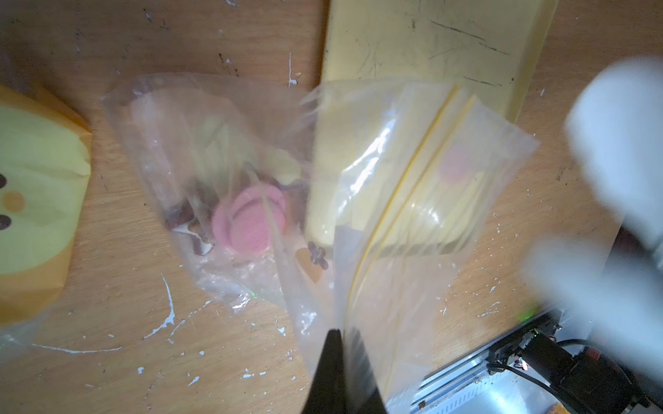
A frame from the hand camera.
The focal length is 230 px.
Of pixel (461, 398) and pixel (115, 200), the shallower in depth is pixel (115, 200).
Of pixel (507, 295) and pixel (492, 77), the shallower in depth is pixel (492, 77).
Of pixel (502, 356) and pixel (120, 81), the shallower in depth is pixel (120, 81).
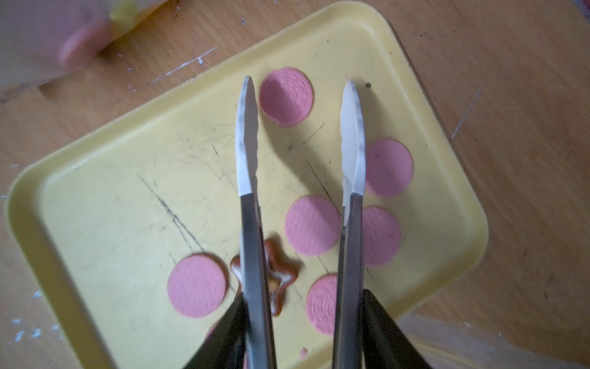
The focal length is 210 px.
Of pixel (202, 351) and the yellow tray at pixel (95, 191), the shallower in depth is pixel (202, 351).
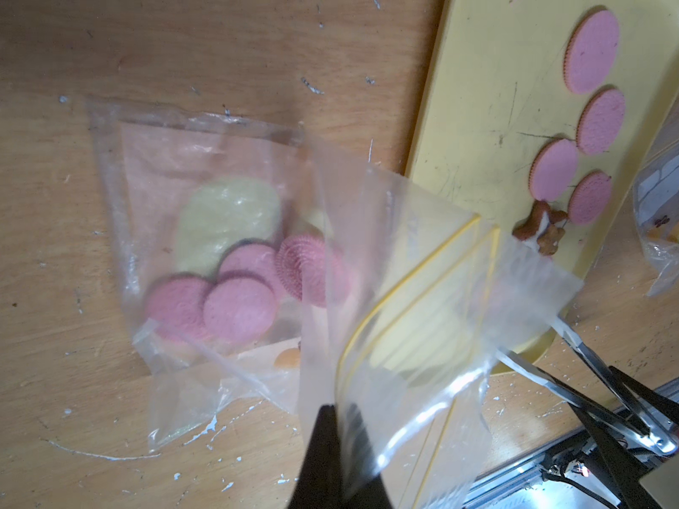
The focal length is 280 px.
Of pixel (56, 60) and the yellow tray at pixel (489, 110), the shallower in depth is pixel (56, 60).
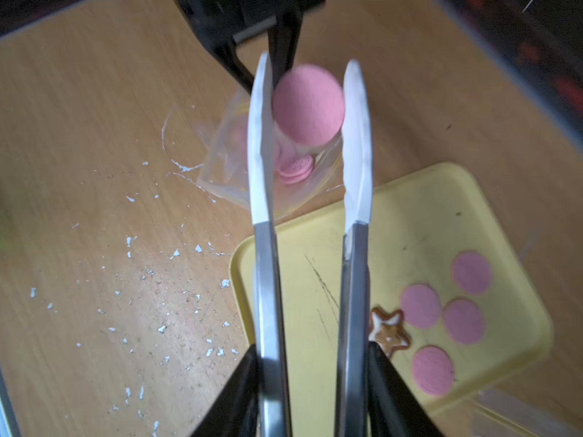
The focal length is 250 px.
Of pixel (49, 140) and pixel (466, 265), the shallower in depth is pixel (466, 265).
